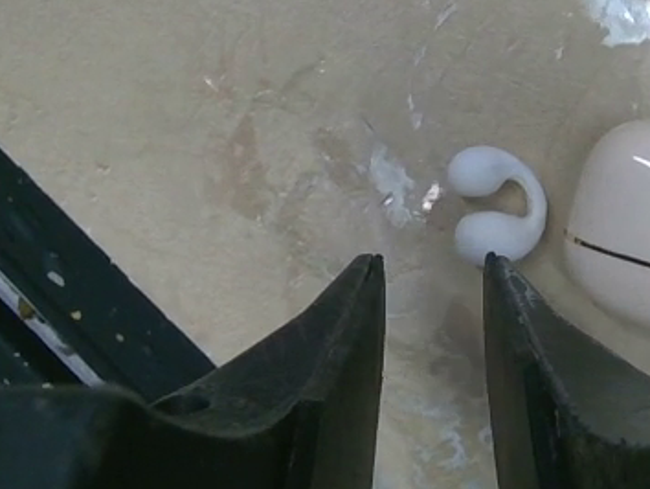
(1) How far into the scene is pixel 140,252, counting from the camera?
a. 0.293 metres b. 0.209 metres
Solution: b. 0.209 metres
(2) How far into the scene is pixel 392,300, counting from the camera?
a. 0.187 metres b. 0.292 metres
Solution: a. 0.187 metres
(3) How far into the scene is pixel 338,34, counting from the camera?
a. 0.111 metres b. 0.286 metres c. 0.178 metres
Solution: c. 0.178 metres
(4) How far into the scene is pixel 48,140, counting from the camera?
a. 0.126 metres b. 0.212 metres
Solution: b. 0.212 metres
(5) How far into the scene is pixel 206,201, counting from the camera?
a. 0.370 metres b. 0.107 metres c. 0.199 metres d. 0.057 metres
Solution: c. 0.199 metres
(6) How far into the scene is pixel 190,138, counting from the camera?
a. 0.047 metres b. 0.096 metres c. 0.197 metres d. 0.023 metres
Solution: c. 0.197 metres
